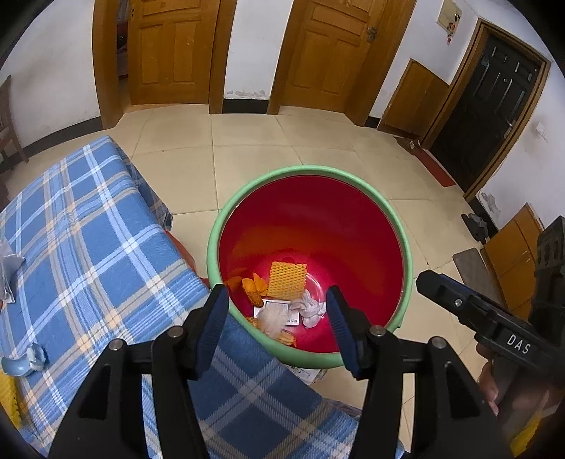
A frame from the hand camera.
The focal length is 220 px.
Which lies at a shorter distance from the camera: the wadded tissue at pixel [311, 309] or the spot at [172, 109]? wadded tissue at pixel [311, 309]
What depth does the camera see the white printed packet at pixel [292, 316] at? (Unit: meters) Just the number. 0.399
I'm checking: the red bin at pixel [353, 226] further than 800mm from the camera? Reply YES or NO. NO
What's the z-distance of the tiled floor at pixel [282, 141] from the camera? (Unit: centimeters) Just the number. 132.1
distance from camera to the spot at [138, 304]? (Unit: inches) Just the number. 5.2
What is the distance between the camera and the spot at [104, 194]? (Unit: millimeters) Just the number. 181
